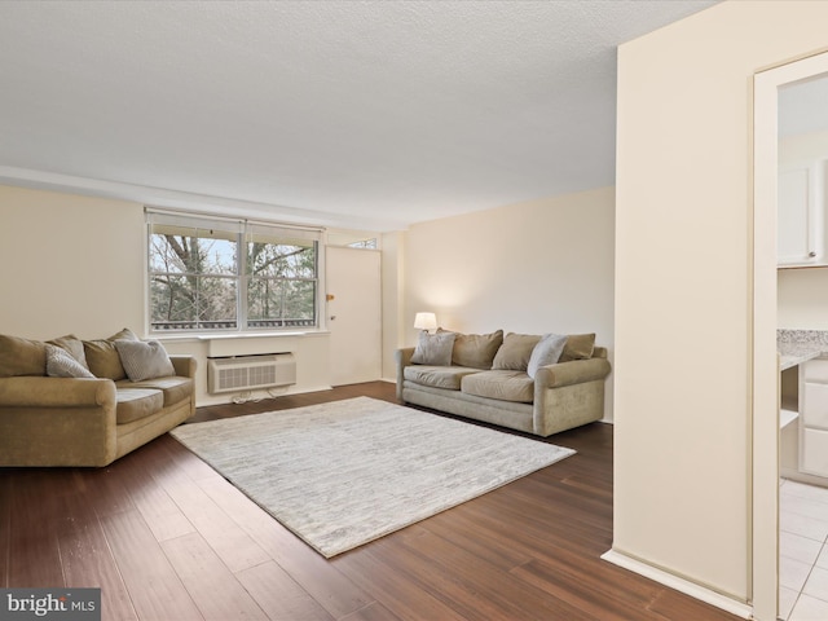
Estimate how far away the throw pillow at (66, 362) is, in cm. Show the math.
Opposite edges: (46, 374), (94, 376)
Real size ≈ 35.9 cm
Apparent size = √((94 - 46)² + (376 - 374)²) = 48 px
Focal length ≈ 450 px
Depth = focal length · real size / apparent size = 450 · 35.9 / 48 = 336.6 cm
